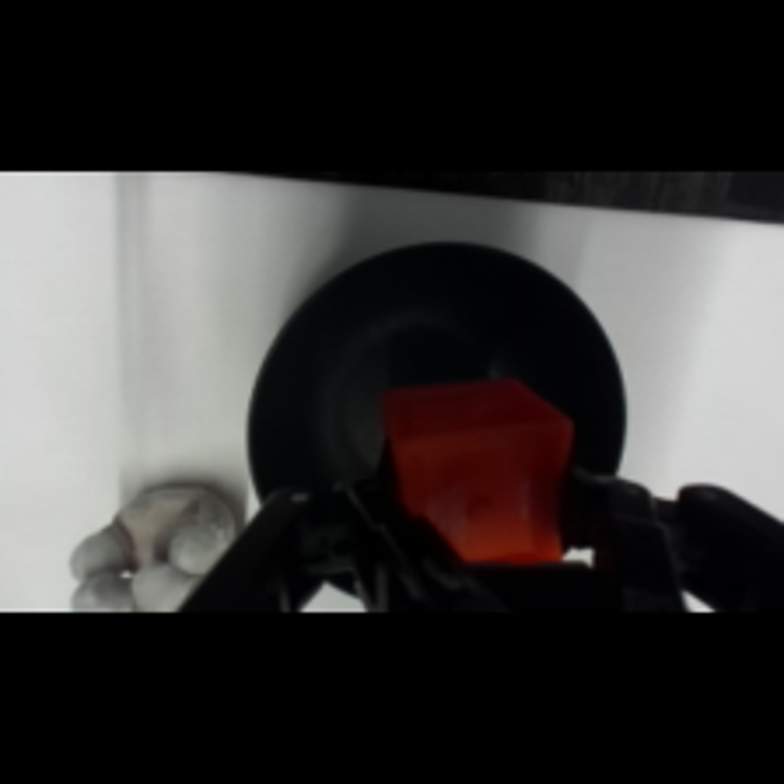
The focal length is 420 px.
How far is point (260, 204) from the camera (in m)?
0.221
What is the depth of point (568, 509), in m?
0.128
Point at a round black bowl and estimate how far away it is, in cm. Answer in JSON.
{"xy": [316, 376], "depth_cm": 22.1}
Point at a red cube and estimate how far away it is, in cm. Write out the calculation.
Pixel: (477, 470)
Edge pixels: (393, 472), (568, 472)
Size in pixels = 568 - 393 = 175 px
Actual size ≈ 5.3 cm
Depth = focal length × actual size / size in pixels = 420 × 5.3 / 175 = 12.7 cm
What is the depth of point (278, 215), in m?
0.222
